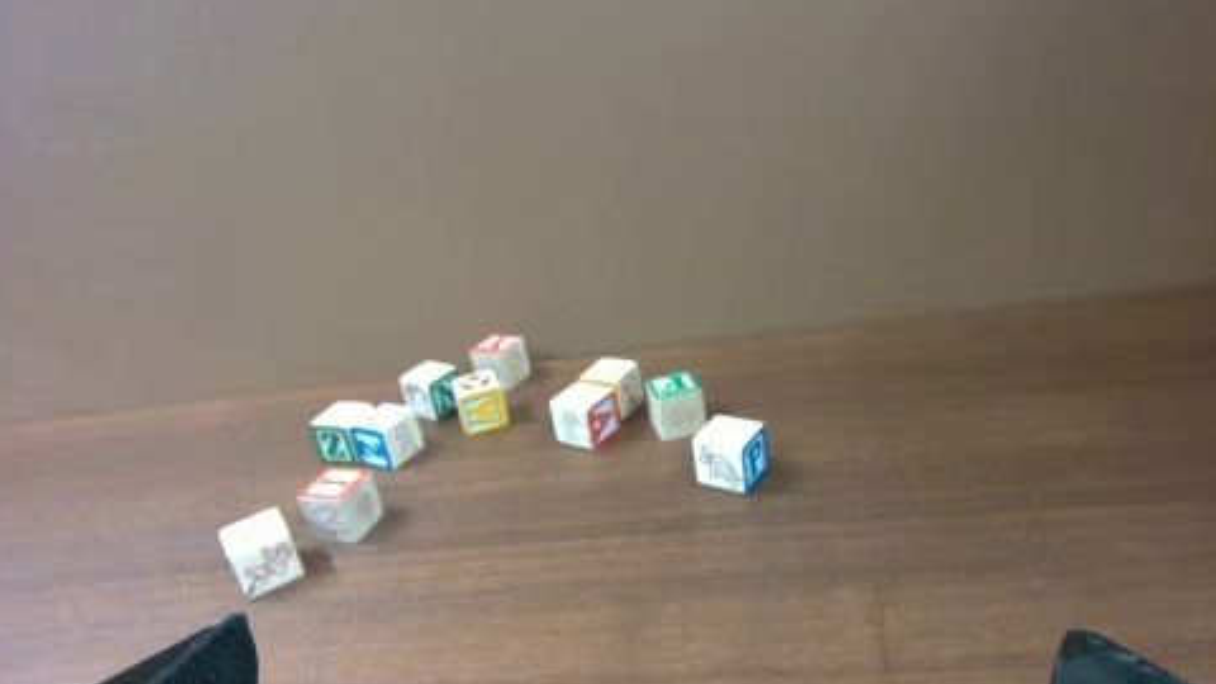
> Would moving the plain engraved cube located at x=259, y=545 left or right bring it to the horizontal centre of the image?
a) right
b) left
a) right
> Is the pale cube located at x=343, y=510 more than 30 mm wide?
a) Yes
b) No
a) Yes
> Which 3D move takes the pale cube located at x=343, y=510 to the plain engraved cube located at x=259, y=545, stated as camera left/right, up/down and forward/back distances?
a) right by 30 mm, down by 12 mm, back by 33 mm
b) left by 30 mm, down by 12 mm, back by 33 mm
b) left by 30 mm, down by 12 mm, back by 33 mm
